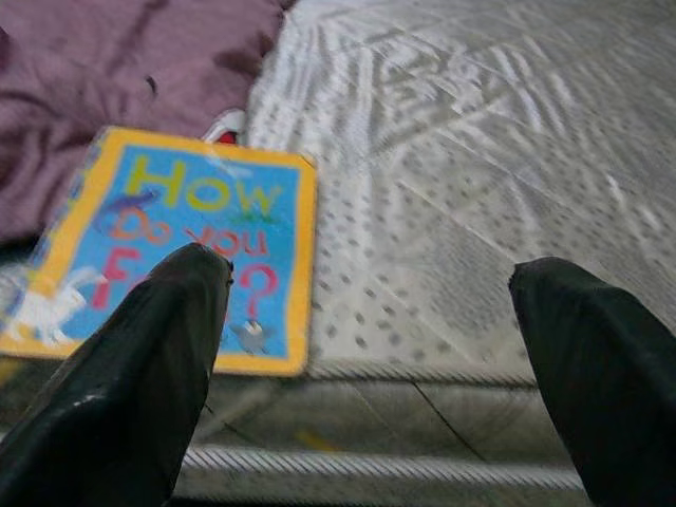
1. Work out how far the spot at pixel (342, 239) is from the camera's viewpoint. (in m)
0.323
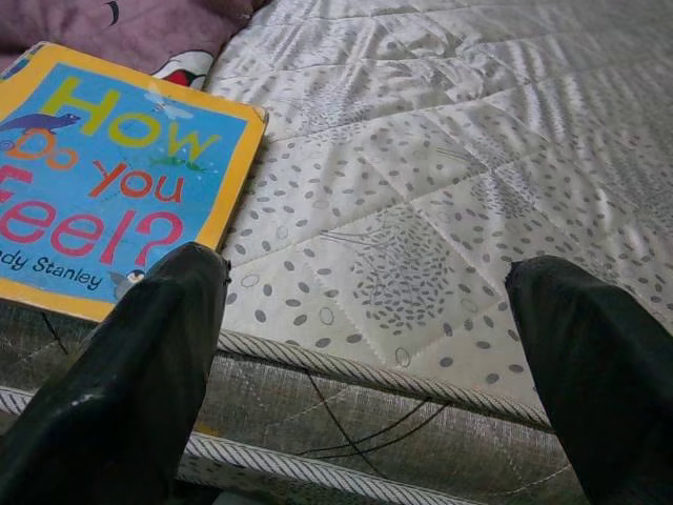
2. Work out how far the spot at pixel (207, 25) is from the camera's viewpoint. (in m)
0.381
